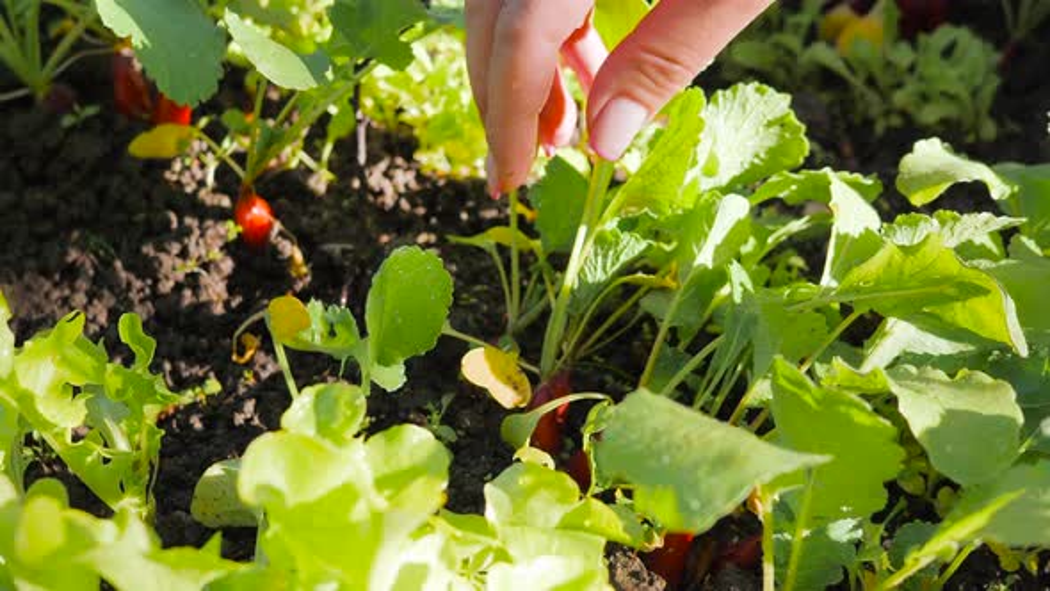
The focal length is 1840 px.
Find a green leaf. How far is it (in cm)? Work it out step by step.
Pixel: (686, 461)
Opposite edges: (595, 444), (823, 461)
Size in pixels = √((823 − 595)² + (461 − 444)²) = 229 px
Real size ≈ 4.5 cm
Depth = focal length × real size ÷ size in pixels = 1840 × 4.5 ÷ 229 = 36.2 cm
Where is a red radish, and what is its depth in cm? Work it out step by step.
Pixel: (552, 419)
Opposite edges: (547, 451), (556, 374)
Size in pixels = √((556 − 547)² + (451 − 374)²) = 78 px
Real size ≈ 2.0 cm
Depth = focal length × real size ÷ size in pixels = 1840 × 2.0 ÷ 78 = 47.2 cm
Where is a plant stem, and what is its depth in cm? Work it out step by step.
Pixel: (575, 266)
Opposite edges: (543, 376), (605, 161)
Size in pixels = √((605 − 543)² + (376 − 161)²) = 224 px
Real size ≈ 6.0 cm
Depth = focal length × real size ÷ size in pixels = 1840 × 6.0 ÷ 224 = 49.3 cm
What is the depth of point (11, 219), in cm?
55.1
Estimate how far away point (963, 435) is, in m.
0.394
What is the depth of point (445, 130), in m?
0.560
